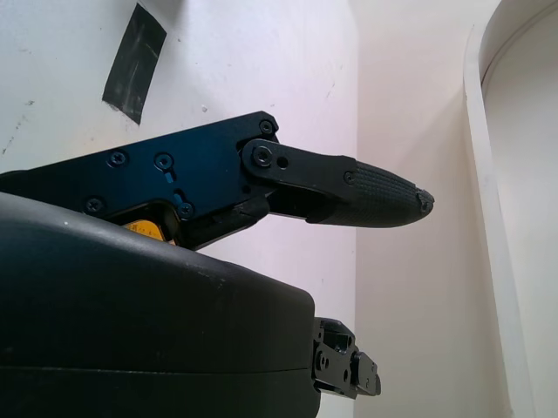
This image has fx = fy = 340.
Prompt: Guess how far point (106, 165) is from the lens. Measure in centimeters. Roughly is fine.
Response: 8 centimeters from the camera.

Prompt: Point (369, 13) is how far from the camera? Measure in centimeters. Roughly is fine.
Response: Somewhere near 93 centimeters.

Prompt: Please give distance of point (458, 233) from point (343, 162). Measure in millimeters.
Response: The distance is about 707 millimeters.

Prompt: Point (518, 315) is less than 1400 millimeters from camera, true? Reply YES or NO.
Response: YES

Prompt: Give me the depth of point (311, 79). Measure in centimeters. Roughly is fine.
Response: Roughly 55 centimeters.

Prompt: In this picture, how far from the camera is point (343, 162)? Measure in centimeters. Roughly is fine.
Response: Estimated at 10 centimeters.

